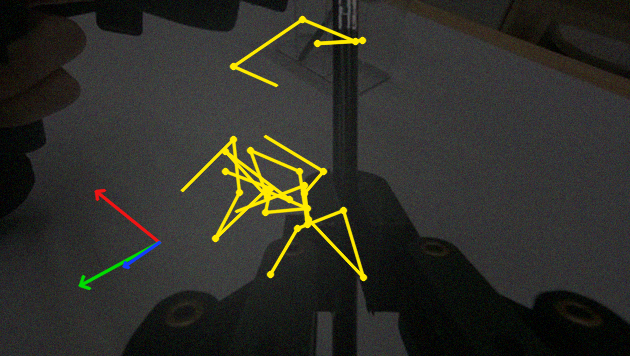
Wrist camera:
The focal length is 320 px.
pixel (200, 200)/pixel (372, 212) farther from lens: Pixel (200, 200).
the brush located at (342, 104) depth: 3.2 inches.
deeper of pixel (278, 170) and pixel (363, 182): Pixel (278, 170).
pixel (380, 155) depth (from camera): 10.0 inches.
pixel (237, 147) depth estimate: 10.1 inches.
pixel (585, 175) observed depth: 9.7 inches.
